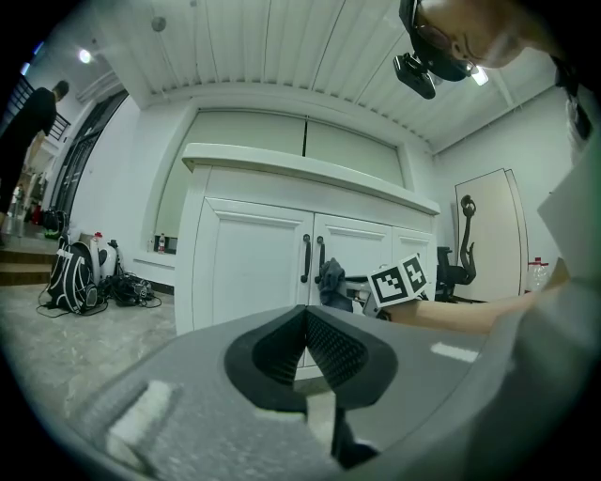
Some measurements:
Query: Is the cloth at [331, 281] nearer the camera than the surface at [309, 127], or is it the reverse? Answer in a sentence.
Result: Of the cloth at [331, 281] and the surface at [309, 127], nearest the camera position is the cloth at [331, 281].
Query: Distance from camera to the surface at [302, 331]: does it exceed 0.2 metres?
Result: no
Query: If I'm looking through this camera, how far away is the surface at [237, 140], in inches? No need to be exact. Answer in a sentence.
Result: The camera is separated from the surface at [237, 140] by 60 inches.
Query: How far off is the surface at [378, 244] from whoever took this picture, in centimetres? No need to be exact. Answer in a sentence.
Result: From where the picture was taken, the surface at [378, 244] is about 42 centimetres away.
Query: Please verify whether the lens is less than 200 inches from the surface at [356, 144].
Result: yes
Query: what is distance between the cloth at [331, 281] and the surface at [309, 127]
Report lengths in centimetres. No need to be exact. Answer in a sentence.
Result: The segment joining the cloth at [331, 281] and the surface at [309, 127] has a length of 223 centimetres.
